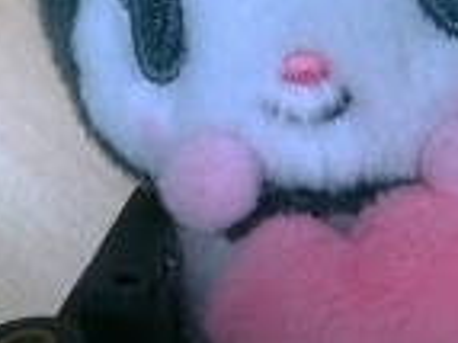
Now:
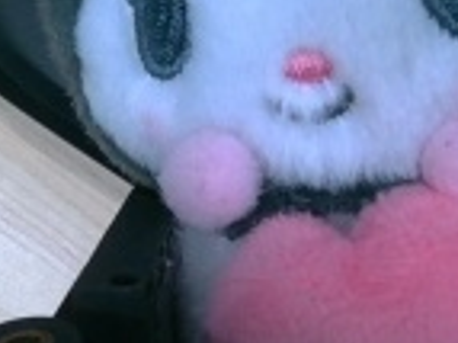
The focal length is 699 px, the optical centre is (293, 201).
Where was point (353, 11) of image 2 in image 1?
moved
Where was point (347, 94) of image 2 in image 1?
moved
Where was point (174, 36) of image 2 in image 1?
moved
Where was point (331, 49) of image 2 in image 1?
moved
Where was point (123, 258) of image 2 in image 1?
on the gripper
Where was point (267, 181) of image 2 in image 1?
moved
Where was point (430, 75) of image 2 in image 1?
moved
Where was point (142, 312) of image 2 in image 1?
on the gripper
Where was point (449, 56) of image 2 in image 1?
moved
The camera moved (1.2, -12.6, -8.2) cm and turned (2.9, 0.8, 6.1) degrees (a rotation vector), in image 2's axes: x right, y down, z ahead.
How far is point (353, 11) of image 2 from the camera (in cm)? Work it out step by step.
In image 1: it moved, so can't triangulate
Depth ≈ 7.2 cm
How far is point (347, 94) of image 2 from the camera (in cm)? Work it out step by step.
In image 1: it moved, so can't triangulate
Depth ≈ 7.4 cm
